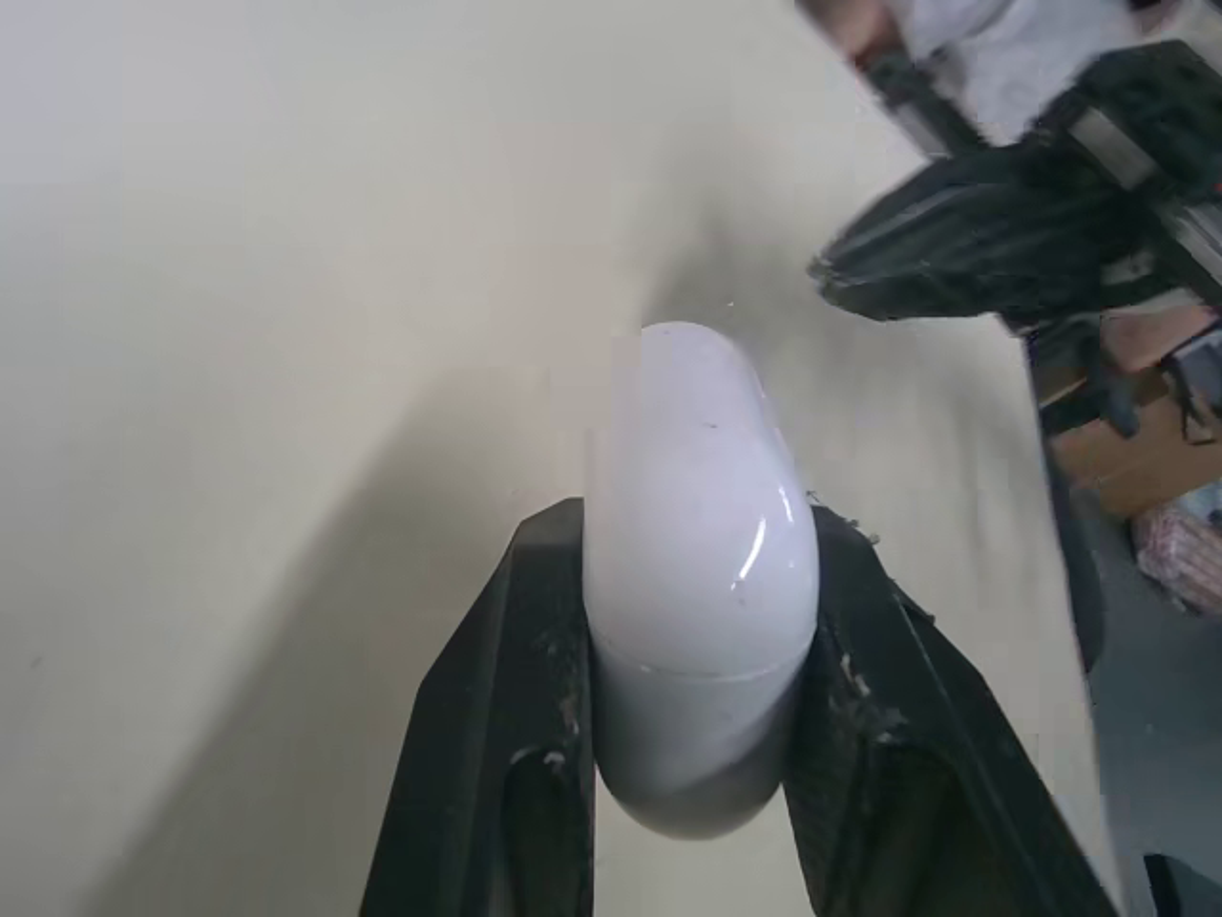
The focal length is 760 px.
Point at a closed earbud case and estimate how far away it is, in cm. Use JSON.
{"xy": [699, 575], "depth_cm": 5.9}
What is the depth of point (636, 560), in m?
0.061
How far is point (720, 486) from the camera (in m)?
0.063
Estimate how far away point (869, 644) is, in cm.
6.0
